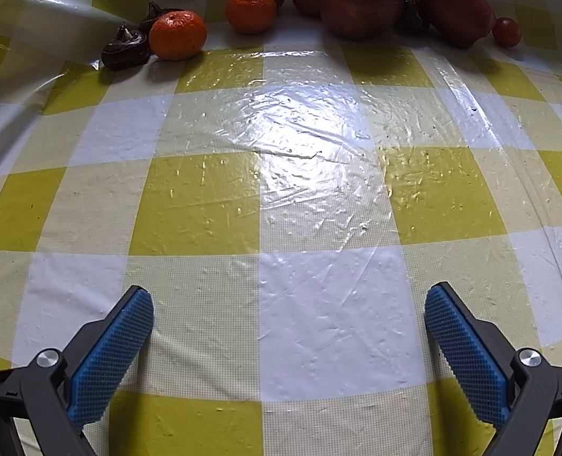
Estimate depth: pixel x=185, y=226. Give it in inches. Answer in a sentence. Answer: The depth is 5.4 in.
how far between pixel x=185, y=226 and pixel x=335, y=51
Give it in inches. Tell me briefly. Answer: About 6.5 in apart.
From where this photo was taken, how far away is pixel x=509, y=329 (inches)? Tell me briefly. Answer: Approximately 4.1 in.
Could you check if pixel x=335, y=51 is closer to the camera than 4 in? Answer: no
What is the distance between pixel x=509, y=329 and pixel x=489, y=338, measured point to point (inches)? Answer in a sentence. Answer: I get 1.9 in.
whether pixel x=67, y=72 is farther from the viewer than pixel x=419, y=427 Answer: yes
